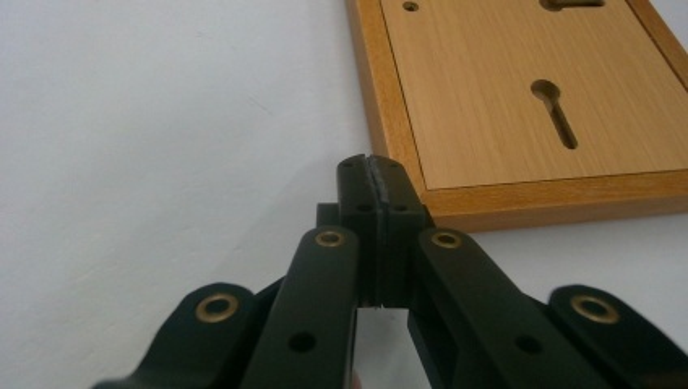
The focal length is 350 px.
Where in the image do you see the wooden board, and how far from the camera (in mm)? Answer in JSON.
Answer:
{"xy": [520, 89], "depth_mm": 117}

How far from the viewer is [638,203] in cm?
10.6

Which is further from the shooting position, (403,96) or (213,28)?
(213,28)

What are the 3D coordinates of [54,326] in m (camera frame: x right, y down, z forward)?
(-0.080, 0.036, 0.096)

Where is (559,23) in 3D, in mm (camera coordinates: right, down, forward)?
(81, -65, 132)

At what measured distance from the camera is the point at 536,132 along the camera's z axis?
110mm

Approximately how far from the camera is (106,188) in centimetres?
11.5

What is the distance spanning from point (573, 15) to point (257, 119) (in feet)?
0.42

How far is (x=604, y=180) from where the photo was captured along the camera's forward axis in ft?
0.34

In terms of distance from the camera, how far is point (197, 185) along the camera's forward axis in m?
0.12

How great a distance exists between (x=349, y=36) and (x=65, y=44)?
0.378ft

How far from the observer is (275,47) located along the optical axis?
0.485ft

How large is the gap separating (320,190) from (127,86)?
0.281 feet

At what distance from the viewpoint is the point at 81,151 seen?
120 millimetres

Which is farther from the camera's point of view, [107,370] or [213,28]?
[213,28]

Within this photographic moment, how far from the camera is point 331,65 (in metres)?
0.15

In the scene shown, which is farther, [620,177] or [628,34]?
[628,34]

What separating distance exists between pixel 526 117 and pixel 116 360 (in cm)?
14.0
